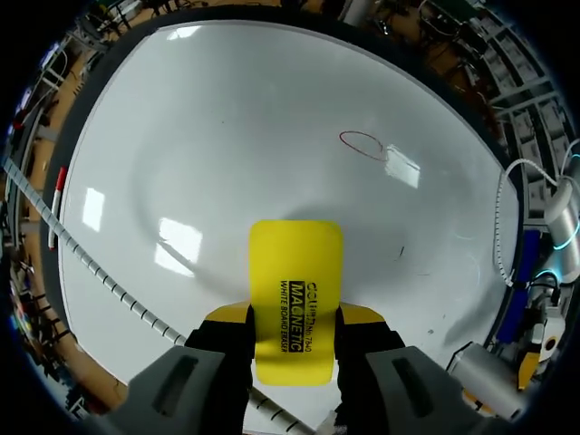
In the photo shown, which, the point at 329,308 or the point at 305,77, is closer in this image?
the point at 329,308

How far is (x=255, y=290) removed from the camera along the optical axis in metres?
0.089

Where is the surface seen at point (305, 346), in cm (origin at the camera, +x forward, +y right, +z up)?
(8.7, 0.6, -6.7)

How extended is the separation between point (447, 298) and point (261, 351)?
244 mm

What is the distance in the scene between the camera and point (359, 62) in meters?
0.162

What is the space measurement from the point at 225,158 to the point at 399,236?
17.6cm

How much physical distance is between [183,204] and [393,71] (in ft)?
0.961

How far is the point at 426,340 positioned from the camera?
17.7 centimetres

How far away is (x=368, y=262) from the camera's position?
6.42 inches

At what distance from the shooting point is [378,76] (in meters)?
0.165

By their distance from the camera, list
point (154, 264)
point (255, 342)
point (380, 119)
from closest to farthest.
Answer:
point (255, 342), point (154, 264), point (380, 119)

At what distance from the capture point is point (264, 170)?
15.2cm

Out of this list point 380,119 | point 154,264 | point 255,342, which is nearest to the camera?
point 255,342

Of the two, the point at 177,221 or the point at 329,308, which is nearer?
the point at 329,308

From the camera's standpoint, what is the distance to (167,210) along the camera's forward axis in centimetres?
14.1

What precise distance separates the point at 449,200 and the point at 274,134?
0.702 feet

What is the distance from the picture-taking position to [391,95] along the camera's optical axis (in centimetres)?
16.7

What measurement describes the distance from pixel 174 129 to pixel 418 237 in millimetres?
269

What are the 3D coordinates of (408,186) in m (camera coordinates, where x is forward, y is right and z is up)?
(0.169, 0.116, 0.036)

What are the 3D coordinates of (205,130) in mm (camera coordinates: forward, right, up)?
(145, -81, 83)

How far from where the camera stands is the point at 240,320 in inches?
3.02

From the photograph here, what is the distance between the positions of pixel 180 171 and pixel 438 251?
0.920ft

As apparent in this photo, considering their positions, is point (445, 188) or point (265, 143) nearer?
point (265, 143)
